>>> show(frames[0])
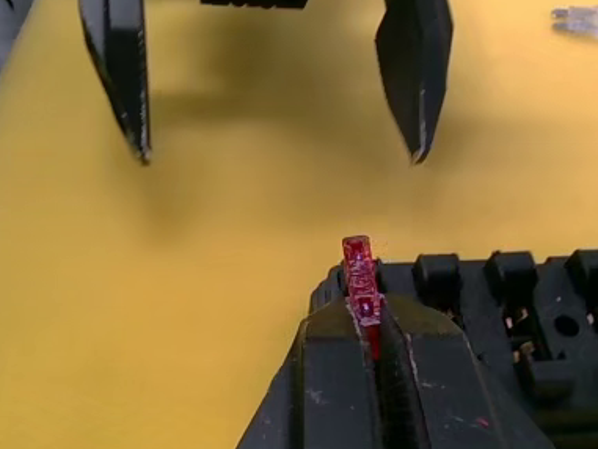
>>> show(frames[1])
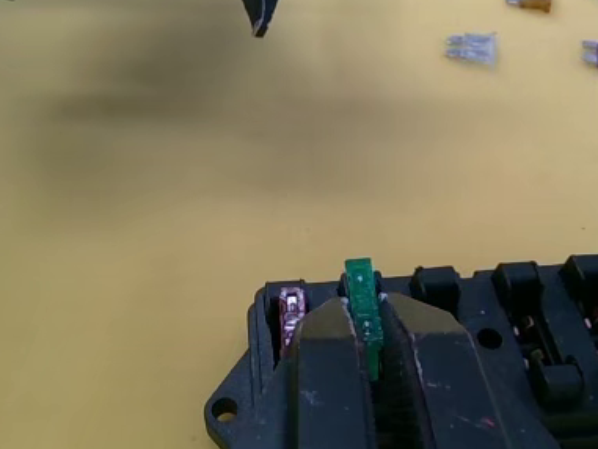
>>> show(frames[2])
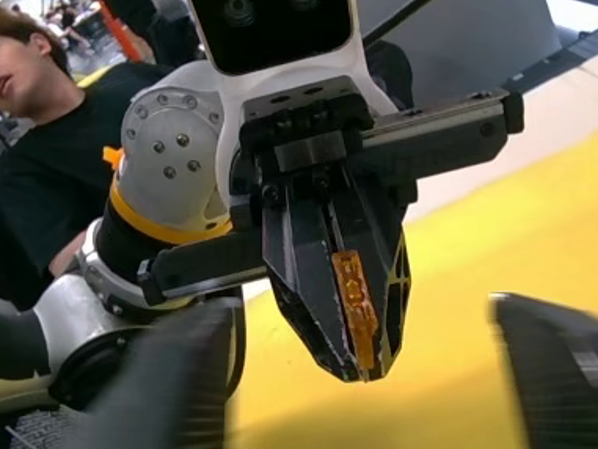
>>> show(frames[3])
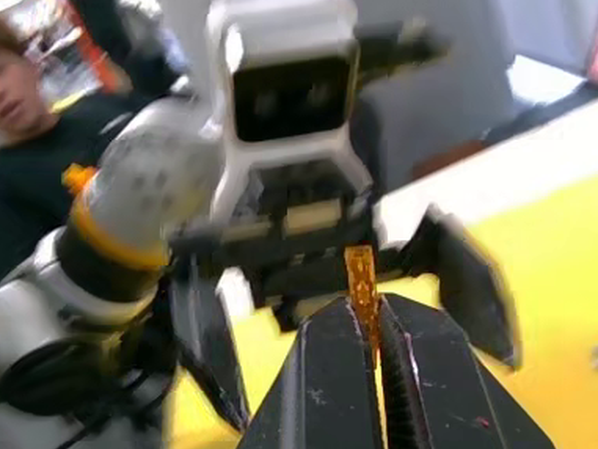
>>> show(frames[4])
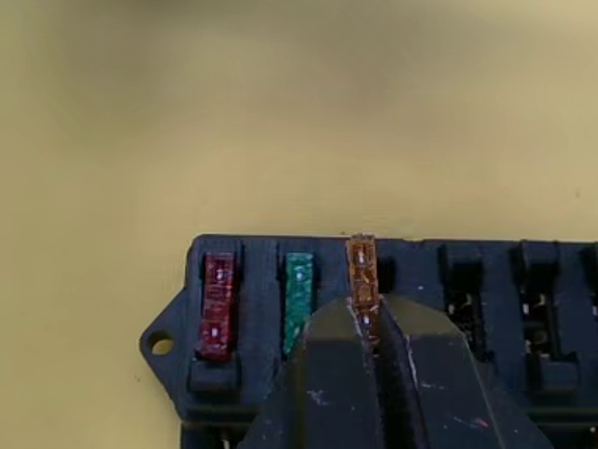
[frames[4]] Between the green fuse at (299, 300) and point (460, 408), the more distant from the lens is the green fuse at (299, 300).
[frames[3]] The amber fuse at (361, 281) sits 4.0 inches from the camera.
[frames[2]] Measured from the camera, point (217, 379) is 3.2 inches away.
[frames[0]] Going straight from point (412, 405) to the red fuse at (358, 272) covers 2.0 inches.
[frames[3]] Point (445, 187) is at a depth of 24.8 inches.
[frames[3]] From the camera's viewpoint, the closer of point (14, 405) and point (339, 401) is point (339, 401).
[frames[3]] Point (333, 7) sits 7.9 inches from the camera.
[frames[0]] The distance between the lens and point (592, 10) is 10.5 inches.
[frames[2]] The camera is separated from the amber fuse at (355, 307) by 5.1 inches.
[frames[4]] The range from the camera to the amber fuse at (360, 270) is 4.3 inches.
